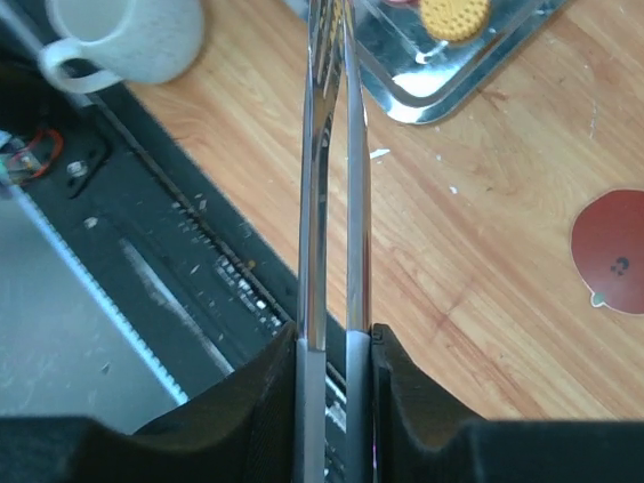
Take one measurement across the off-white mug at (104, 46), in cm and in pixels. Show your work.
Actual span ≈ 11.3 cm
Opposite edges: (46, 46), (200, 46)
Span in pixels = 200 − 46 = 154 px
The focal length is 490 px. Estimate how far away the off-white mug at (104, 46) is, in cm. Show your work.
Distance from the camera = focal length × actual span / span in pixels = 490 × 11.3 / 154 = 36.0 cm
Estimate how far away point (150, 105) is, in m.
0.44
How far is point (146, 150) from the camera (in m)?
0.45
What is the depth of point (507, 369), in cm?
36.0
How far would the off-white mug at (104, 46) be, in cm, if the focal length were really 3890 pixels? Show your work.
Distance from the camera = focal length × actual span / span in pixels = 3890 × 11.3 / 154 = 285.4 cm
